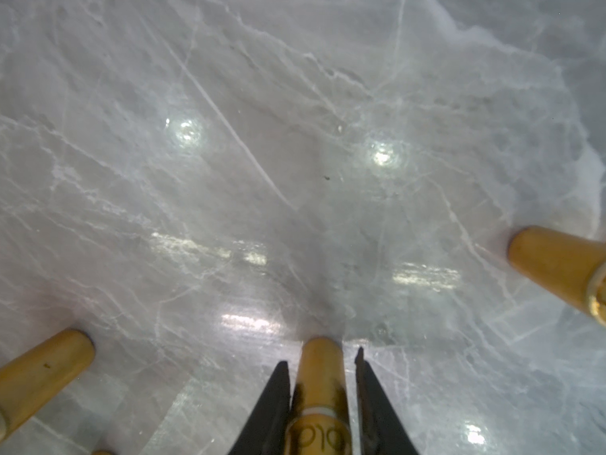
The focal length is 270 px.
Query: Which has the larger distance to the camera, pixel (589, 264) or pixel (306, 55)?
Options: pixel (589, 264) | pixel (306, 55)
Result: pixel (306, 55)
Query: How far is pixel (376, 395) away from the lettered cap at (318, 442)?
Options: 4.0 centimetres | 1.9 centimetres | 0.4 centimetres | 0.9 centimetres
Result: 1.9 centimetres
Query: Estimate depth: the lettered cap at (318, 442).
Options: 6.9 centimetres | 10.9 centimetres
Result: 6.9 centimetres
